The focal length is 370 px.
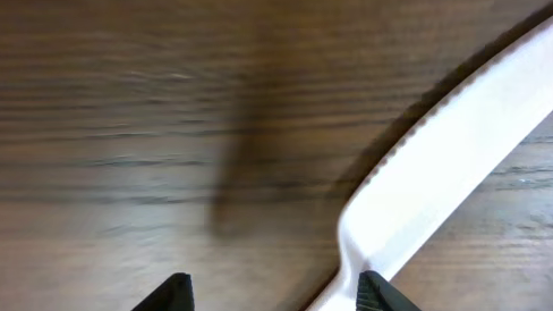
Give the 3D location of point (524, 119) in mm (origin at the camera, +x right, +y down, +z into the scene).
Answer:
(52, -7, 76)

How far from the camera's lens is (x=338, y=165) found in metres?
0.088

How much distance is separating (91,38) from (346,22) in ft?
0.179

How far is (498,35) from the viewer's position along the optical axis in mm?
72

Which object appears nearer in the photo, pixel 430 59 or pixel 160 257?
pixel 430 59

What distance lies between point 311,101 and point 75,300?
0.342 feet

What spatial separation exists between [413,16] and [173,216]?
76 millimetres

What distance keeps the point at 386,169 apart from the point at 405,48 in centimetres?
2.7

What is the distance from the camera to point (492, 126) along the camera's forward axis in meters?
0.077

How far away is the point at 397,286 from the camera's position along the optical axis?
10.5 cm

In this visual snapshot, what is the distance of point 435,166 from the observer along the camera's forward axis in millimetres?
83

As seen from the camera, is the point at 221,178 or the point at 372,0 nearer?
the point at 372,0

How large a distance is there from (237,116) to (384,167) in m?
0.036

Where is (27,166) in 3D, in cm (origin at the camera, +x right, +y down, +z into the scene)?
(-6.7, 0.3, 9.8)

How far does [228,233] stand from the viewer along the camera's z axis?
0.332 feet

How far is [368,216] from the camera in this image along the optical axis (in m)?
0.090

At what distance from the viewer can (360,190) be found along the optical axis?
8.8 centimetres

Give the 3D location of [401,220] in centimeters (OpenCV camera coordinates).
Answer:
(3.1, 1.6, 9.0)

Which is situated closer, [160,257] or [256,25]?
[256,25]

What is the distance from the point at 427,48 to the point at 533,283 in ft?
0.242

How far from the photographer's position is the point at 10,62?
0.084 meters
